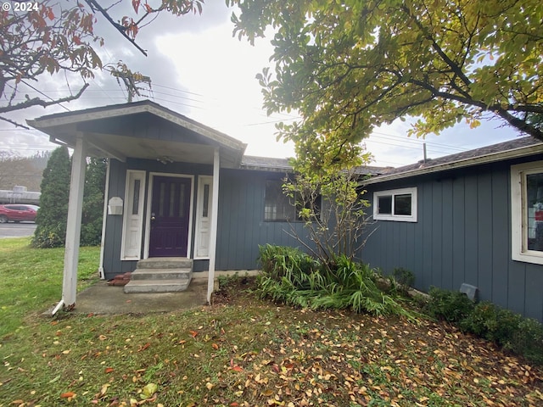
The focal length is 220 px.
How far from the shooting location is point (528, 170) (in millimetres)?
2977

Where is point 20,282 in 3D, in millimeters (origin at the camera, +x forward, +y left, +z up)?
(4340, 4870, -1541)

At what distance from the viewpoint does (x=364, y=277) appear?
3.90 m

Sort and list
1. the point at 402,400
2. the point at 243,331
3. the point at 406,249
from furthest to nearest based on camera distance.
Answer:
1. the point at 406,249
2. the point at 243,331
3. the point at 402,400

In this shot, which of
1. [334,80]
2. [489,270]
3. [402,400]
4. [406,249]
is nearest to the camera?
[402,400]

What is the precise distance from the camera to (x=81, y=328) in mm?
2805

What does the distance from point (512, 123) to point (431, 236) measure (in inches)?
106

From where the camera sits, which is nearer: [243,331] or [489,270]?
[243,331]

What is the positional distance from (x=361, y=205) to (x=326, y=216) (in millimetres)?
1092

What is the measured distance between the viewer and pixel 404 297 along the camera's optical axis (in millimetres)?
4199

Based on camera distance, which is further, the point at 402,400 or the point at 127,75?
the point at 127,75

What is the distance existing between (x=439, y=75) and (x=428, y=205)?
293cm

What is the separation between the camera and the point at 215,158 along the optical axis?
3.78 metres

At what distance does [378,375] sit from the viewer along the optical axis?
7.04 ft

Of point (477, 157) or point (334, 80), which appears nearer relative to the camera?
point (334, 80)

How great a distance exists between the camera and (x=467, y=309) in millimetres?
3211

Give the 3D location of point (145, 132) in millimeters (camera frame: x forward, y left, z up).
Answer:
(3467, 1955, 1099)

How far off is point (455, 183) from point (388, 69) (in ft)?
9.26

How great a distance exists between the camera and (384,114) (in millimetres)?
2555

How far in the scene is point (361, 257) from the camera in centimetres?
621

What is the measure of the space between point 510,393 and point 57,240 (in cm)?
1191

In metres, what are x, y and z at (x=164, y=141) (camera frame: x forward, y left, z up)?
(3.59, 1.72, 1.00)

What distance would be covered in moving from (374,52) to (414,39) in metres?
0.41
